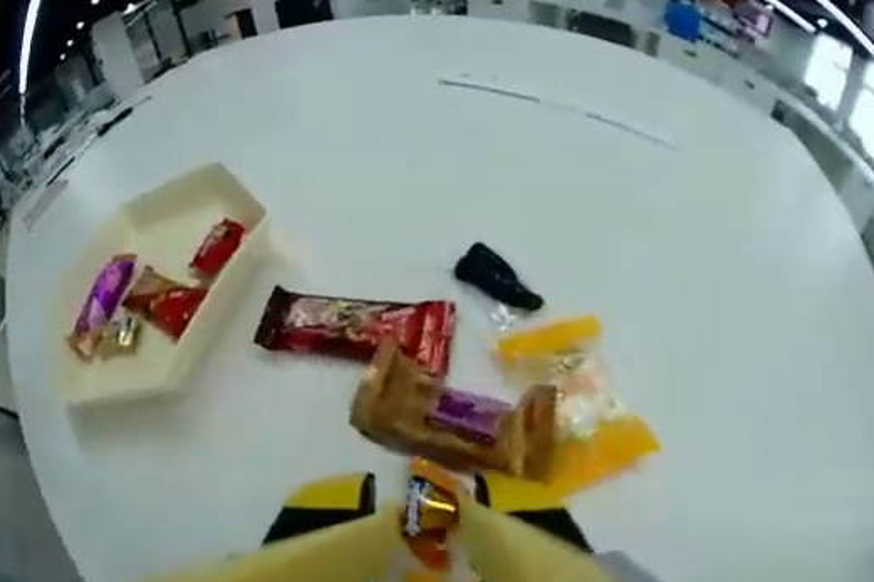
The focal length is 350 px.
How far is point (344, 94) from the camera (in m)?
0.360
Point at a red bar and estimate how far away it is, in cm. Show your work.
Location: (358, 326)
Edges: (351, 360), (360, 298)
Span in the image = √((360 − 351)² + (360 − 298)²) = 63 px
Physical span ≈ 3.0 cm
Depth = focal length × physical span / span in the image = 350 × 3.0 / 63 = 16.7 cm
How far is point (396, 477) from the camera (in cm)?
13.6
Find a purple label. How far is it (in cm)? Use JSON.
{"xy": [458, 418], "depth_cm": 12.9}
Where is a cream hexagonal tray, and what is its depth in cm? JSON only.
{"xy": [165, 208], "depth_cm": 23.6}
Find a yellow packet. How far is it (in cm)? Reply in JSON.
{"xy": [576, 393], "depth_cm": 13.3}
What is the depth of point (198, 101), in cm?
47.6
